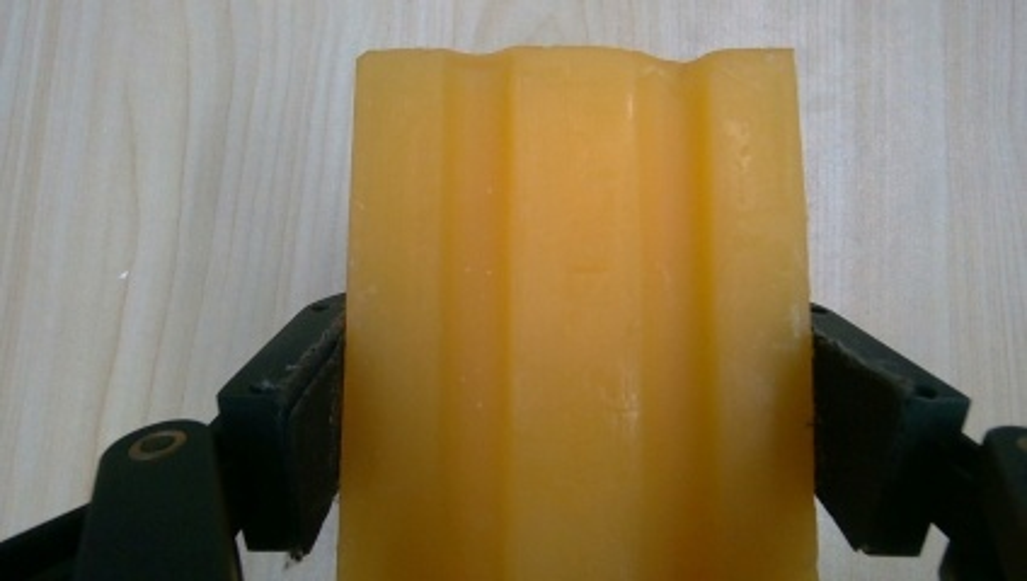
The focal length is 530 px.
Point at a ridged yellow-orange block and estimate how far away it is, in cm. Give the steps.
Pixel: (580, 412)
Opposite edges: (350, 314), (807, 314)
Apparent size = 807 - 350 = 457 px
Real size ≈ 6.4 cm
Depth = focal length · real size / apparent size = 530 · 6.4 / 457 = 7.4 cm
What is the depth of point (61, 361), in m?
0.167
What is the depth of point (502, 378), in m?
0.072
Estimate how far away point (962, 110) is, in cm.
16.8
